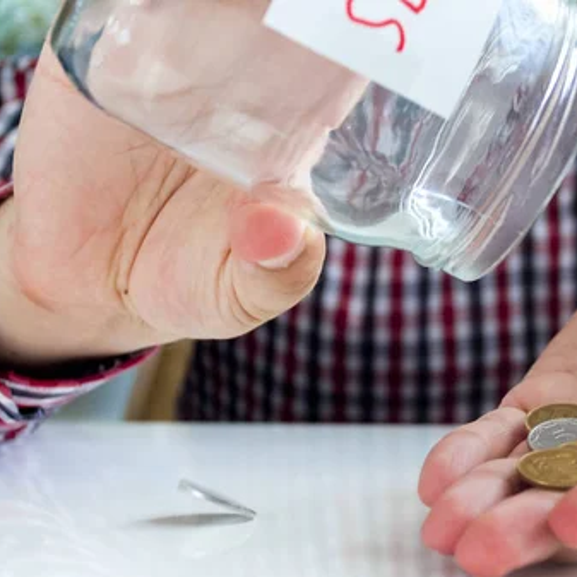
What distance separates the silver coin at (569, 434) from the camera in cm?
Answer:
36.6 cm
Where along the depth axis is the small silver object on table at (216, 499), counting from the camera in cm?
Answer:
38.6 cm
What's the depth of the point at (163, 29) in this frame in cm?
Answer:
33.1 cm
Report the depth value at the point at (146, 100). [cm]
Answer:
33.7 cm
How much distance separates the camera from the gold coin at (572, 464) in cm?
Answer:
34.7 cm
